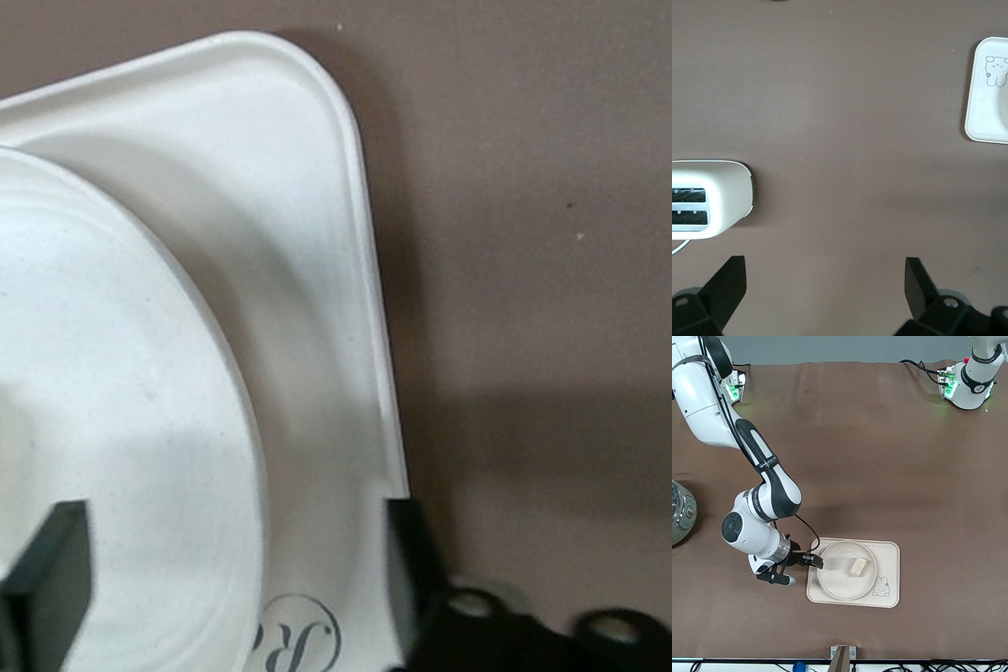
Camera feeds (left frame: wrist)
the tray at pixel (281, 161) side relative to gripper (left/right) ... right
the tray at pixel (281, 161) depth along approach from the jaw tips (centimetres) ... 4.8
